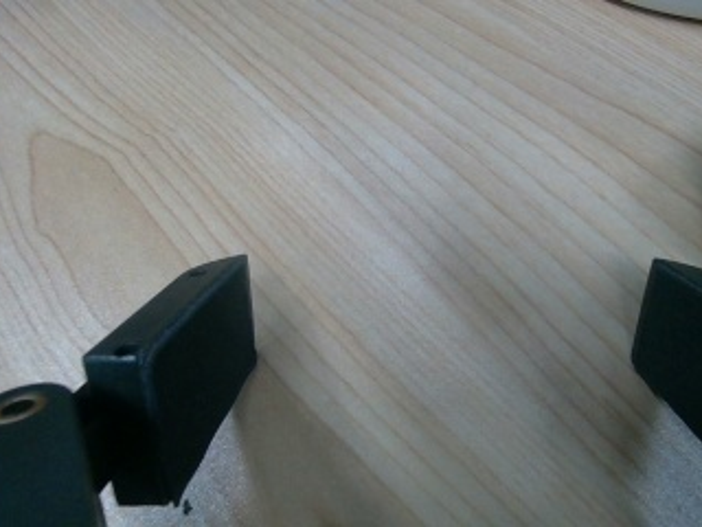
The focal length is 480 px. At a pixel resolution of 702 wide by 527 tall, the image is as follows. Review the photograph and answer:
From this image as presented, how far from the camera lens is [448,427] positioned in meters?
0.09

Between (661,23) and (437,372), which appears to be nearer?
(437,372)

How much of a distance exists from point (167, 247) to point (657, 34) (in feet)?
0.51

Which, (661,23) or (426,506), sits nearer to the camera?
(426,506)

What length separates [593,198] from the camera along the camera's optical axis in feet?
0.37

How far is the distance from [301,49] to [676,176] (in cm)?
11.3

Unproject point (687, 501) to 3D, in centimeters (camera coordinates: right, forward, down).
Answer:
(6.2, 8.2, 4.4)

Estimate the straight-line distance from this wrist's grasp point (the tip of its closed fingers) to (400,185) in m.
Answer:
0.03

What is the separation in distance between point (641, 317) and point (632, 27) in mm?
110

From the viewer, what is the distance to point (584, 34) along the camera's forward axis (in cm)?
14.2

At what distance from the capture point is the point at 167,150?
0.13 meters

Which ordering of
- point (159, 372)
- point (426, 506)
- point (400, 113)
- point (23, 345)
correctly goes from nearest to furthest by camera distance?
point (159, 372) → point (426, 506) → point (23, 345) → point (400, 113)

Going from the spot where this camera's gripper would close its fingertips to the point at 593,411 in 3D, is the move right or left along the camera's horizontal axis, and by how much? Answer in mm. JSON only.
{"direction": "right", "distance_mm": 29}

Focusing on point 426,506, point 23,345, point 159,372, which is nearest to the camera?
point 159,372

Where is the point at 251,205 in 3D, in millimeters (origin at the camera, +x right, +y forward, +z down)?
(-25, 122, -15)

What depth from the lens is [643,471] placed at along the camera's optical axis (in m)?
0.09

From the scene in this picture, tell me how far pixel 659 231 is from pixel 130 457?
116 mm

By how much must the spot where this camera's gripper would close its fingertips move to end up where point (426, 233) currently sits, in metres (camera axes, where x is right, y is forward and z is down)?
(-0.001, 0.002, -0.014)

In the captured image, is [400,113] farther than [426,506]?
Yes

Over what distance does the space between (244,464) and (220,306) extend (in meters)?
0.04

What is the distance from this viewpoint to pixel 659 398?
9.0 centimetres

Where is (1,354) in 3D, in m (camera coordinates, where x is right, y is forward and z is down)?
(-0.075, 0.109, 0.020)

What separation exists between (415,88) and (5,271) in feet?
0.37

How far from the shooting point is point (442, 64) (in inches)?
5.50

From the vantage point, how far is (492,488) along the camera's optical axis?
0.284 ft

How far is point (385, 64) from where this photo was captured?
0.465ft

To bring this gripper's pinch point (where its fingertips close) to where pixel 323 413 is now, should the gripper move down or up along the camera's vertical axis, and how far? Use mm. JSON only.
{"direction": "down", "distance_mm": 24}
